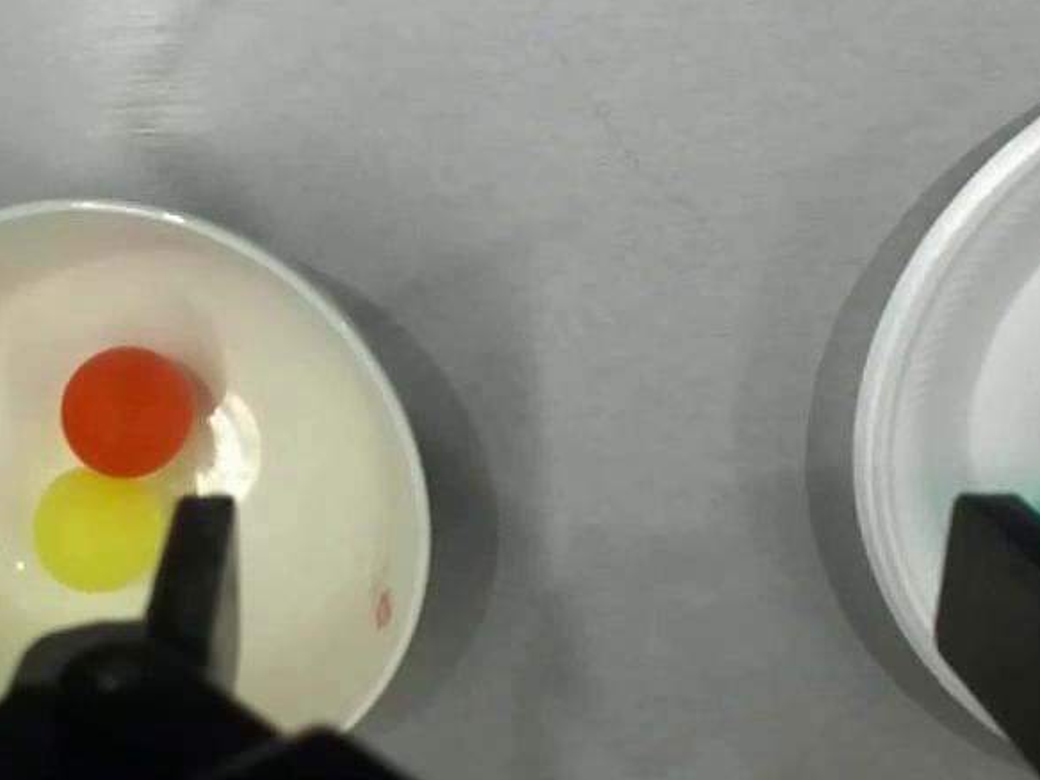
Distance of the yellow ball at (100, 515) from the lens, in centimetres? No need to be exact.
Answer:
40
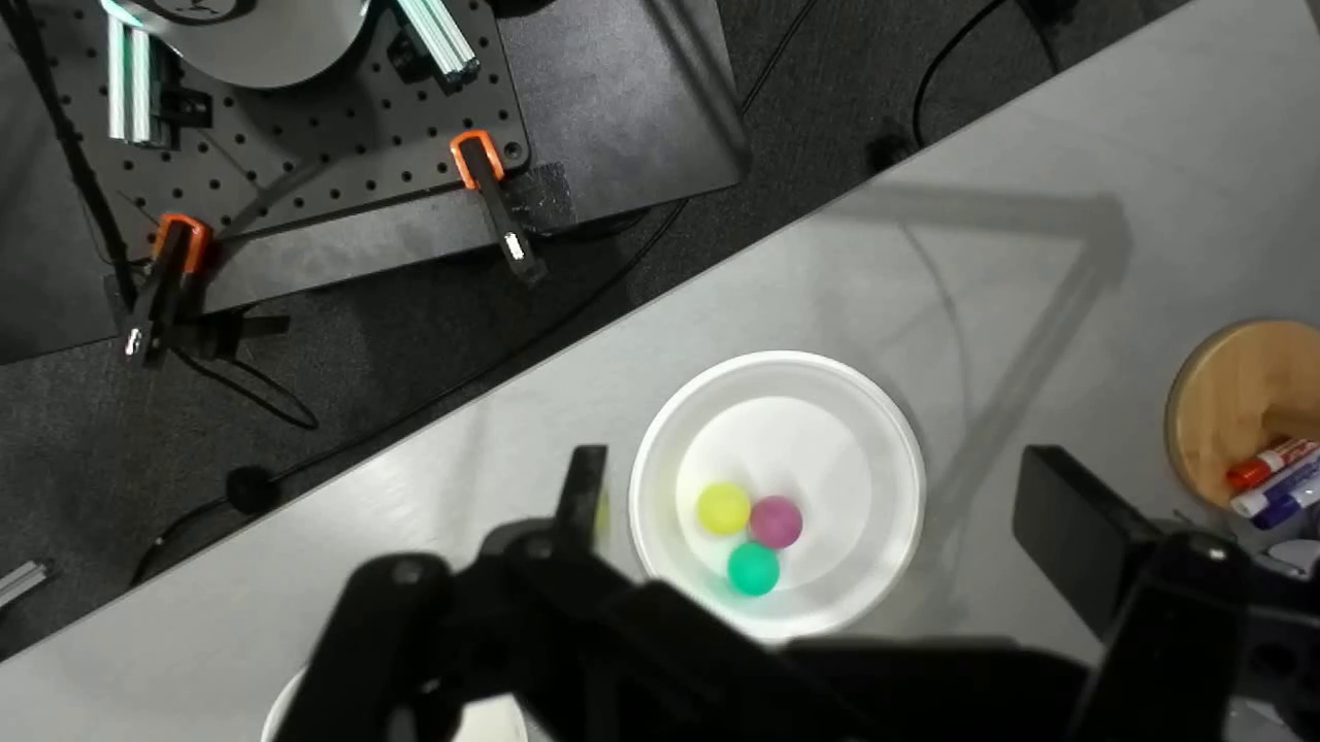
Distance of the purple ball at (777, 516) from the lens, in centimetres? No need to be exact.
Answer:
56
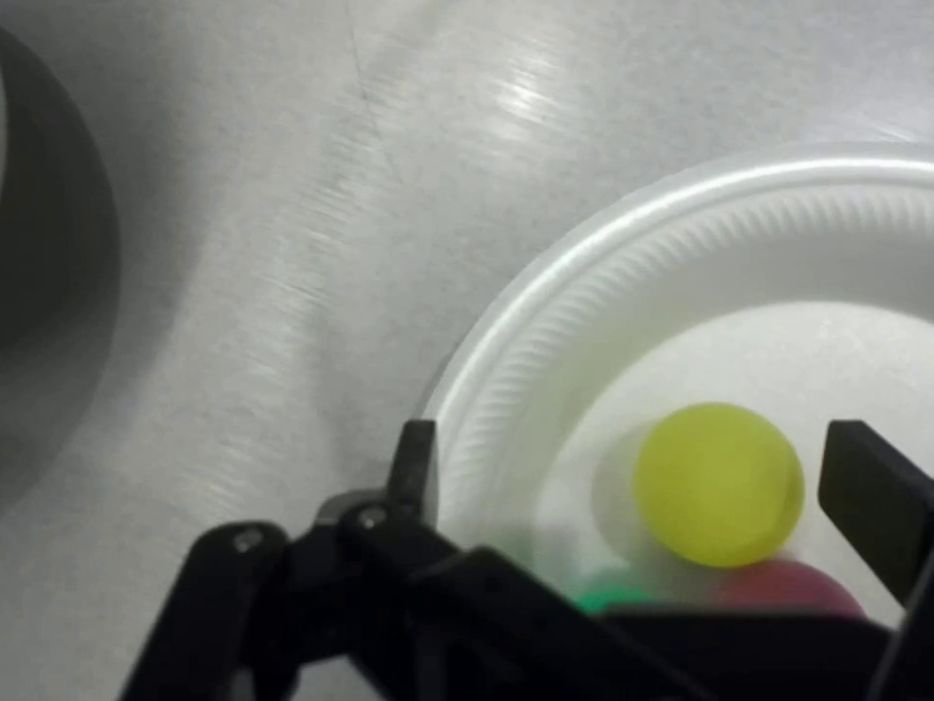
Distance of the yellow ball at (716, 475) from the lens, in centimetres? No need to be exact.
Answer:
16
